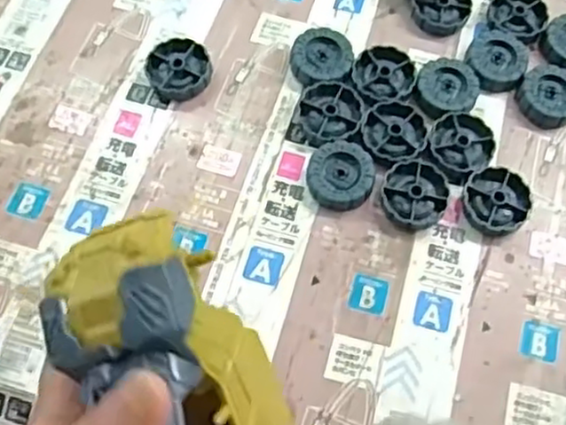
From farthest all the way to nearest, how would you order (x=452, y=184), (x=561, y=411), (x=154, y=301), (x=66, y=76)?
(x=66, y=76) > (x=452, y=184) > (x=561, y=411) > (x=154, y=301)

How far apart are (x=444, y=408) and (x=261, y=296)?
0.367 feet

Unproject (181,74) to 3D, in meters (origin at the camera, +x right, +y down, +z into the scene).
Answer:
(-0.062, -0.084, 0.424)

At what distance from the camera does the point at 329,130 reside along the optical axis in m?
0.406

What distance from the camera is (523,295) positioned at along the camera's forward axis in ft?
1.243

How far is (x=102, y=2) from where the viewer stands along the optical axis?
1.512 ft

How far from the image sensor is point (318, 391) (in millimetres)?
362

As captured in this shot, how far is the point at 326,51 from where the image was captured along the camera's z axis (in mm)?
423

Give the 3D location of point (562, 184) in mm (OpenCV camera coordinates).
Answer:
(167, -16, 404)

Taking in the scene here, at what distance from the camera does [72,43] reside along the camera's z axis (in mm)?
449

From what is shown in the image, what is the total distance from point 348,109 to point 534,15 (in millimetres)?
145

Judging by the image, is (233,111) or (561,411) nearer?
(561,411)

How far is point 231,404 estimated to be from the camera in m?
0.263

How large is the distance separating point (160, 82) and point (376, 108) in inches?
5.21

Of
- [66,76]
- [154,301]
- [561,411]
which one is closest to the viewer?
[154,301]

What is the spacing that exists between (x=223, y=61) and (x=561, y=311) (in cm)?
25.1

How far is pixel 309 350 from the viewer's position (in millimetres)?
369

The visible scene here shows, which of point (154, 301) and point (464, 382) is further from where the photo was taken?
point (464, 382)

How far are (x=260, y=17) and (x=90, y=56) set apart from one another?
0.110 metres

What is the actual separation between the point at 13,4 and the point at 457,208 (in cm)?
31.6

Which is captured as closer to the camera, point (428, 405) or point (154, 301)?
point (154, 301)

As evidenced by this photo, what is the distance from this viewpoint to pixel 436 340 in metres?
0.369

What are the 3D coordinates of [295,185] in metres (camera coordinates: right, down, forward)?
(0.008, -0.016, 0.404)
